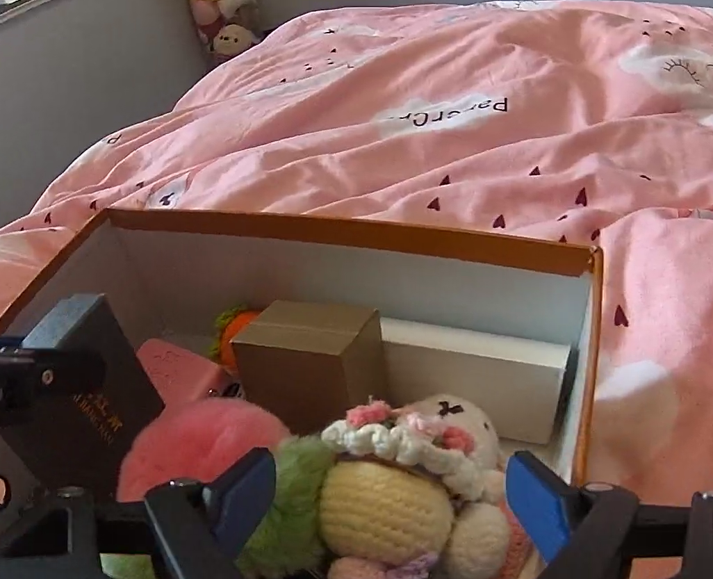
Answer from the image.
Q1. What's the distance from my viewpoint to point (186, 382)? Tell me briefly.
A1. 31.1 centimetres, roughly.

Q2. Could you estimate how far point (631, 139) is from the camera? Tell me briefly.
A2. Around 43.1 centimetres.

Q3. Tell me how far into the scene point (296, 224) sits, measured from the camera. Tell me briefly.
A3. 26.2 centimetres or so.

Q4. Say which is nearer to the lens: point (551, 501) or point (434, 244). Tell me briefly.
A4. Looks like point (551, 501).

Q5. Which has more distance from the camera: point (347, 190) or point (102, 55)? Tell me briefly.
A5. My answer is point (102, 55).

